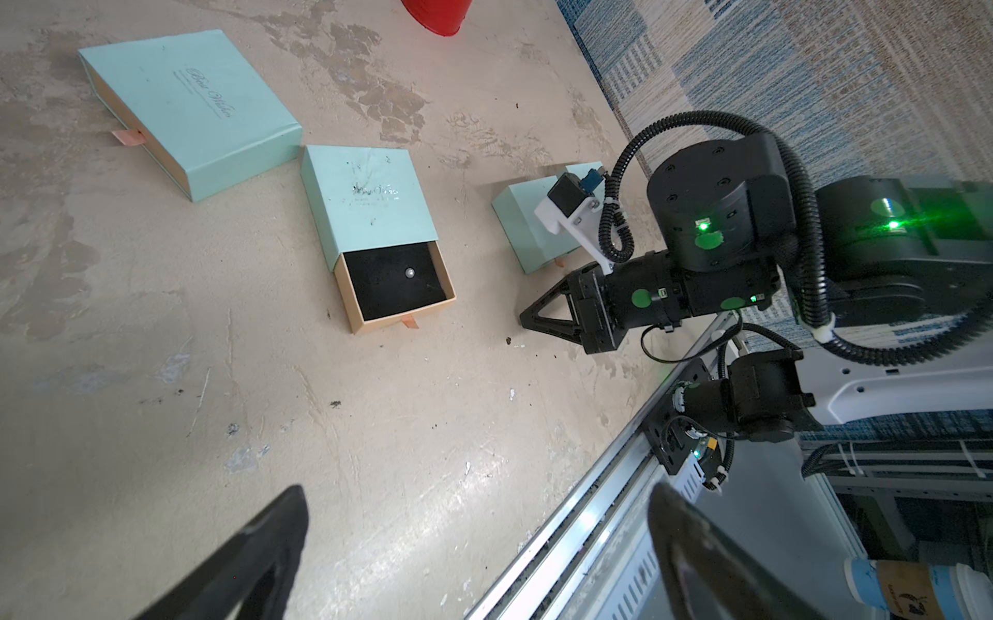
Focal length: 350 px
- Sideways adjustment for the jewelry box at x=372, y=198? I need it in centimeters.
- left by 8.7 centimeters
- How far above or below the gripper's pointing line does the jewelry box sit in the in-hand camera? I need it in centimeters.
- up by 3.0 centimeters
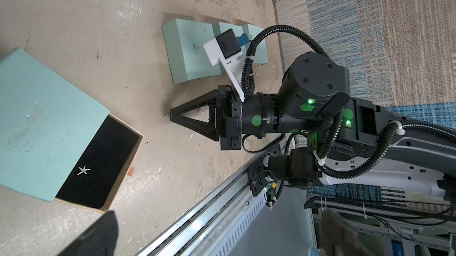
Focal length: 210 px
- Sideways adjustment for the star earring at x=83, y=170? I need it in centimeters.
- left by 13.6 centimeters
- How far above or below the gripper's pointing line does the mint sleeve at x=14, y=119 sit in the in-hand camera? I need it in centimeters.
- up by 0.4 centimeters
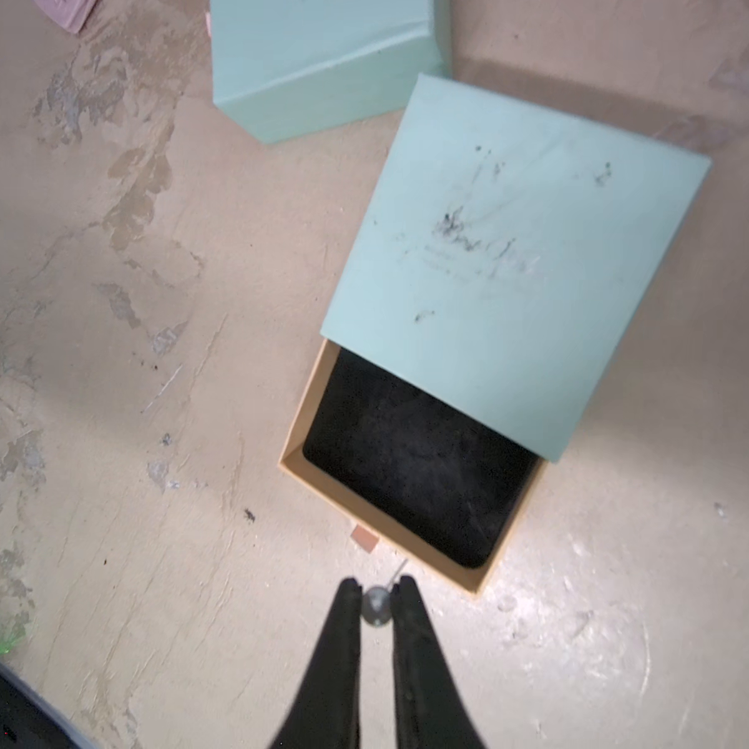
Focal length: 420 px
- Sideways adjustment for the mint jewelry box at x=510, y=258? I need it in centimeters.
- right by 4.2 centimeters
- How far above or below the gripper's pointing line does the earrings at x=377, y=608 sit in the in-hand camera? I need it in centimeters.
- up by 0.6 centimeters
